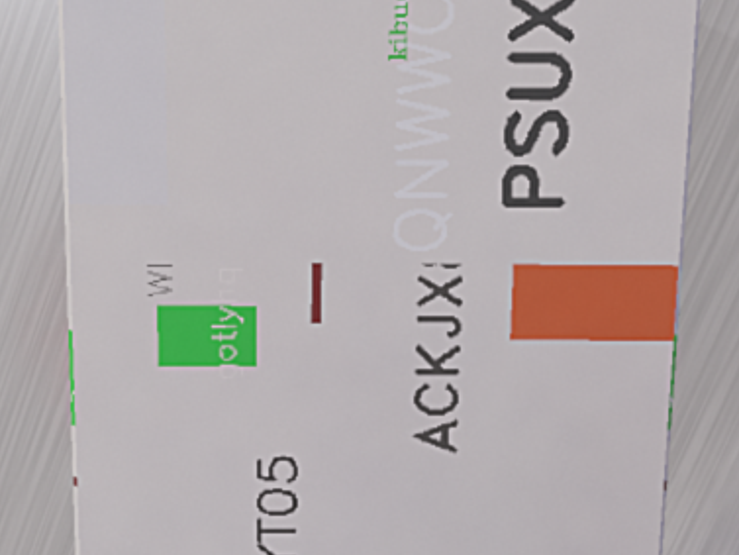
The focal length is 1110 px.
The box at (363, 348) appears at a camera distance of 6.9 inches.
In this image, the depth of the spot at pixel (259, 24) is roughly 6.5 inches.
The depth of the spot at pixel (651, 187) is 6.8 inches.
Looking through the camera, the spot at pixel (400, 28) is about 6.6 inches away.
Measured in 3D, the distance from the box at (363, 348) to the spot at pixel (400, 28) is 1.9 inches.
The distance between the lens and the spot at pixel (612, 332) is 7.0 inches.
